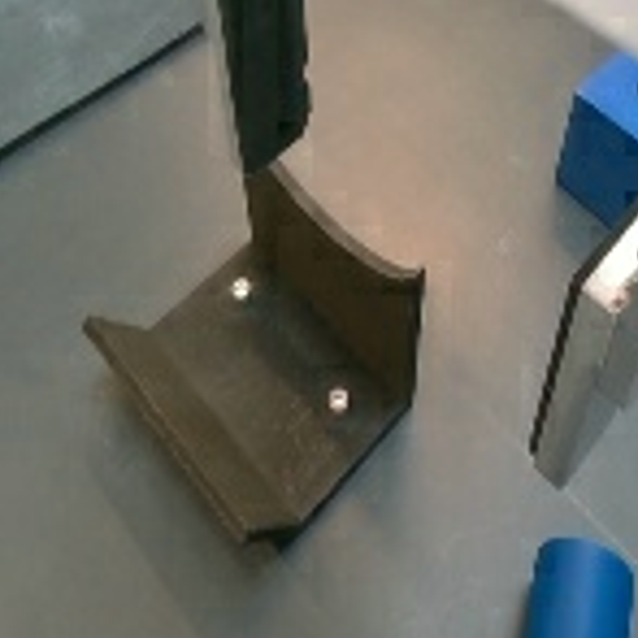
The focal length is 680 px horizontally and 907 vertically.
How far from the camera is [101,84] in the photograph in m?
0.47

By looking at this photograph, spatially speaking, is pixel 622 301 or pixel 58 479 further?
pixel 58 479

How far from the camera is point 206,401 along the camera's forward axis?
13.32 inches

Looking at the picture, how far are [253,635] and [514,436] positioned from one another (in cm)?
14.4

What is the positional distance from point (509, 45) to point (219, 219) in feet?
0.75

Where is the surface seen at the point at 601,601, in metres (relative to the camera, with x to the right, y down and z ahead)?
(0.107, 0.081, 0.245)

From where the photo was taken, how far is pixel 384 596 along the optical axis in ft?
0.95

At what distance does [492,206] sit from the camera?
40.6cm

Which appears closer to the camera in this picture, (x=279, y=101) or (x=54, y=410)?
(x=279, y=101)

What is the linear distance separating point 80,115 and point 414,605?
325 millimetres

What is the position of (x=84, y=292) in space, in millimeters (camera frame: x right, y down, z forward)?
(-129, -10, 386)

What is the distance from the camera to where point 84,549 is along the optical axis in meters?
0.31

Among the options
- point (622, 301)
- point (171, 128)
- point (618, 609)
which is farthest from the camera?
point (171, 128)

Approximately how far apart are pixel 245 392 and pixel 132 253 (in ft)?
0.35

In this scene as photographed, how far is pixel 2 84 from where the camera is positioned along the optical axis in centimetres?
44.0

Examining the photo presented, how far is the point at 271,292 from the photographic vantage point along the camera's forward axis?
37.0 cm

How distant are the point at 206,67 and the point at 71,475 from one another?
0.24m

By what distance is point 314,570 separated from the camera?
299 millimetres

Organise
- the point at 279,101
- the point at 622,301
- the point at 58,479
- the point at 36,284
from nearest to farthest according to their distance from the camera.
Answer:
the point at 622,301
the point at 279,101
the point at 58,479
the point at 36,284

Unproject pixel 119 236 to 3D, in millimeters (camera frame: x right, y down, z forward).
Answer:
(-115, -35, 406)

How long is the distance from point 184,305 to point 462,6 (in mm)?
280

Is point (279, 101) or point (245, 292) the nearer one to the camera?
point (279, 101)

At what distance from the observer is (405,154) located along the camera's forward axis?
0.43m
